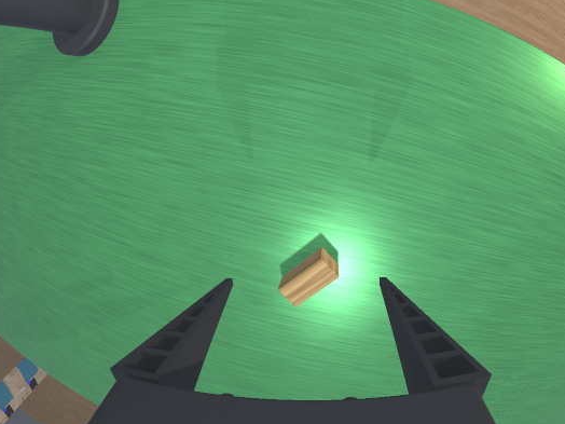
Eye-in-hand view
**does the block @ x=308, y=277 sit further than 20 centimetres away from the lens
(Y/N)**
Y

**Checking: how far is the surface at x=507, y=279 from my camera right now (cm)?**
about 24.7 centimetres

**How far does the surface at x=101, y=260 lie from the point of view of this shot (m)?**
about 0.319 metres

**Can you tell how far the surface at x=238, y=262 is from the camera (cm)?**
about 28.6 centimetres

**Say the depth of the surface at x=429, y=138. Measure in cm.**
about 22.3 centimetres

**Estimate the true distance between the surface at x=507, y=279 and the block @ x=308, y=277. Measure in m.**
about 0.208 metres

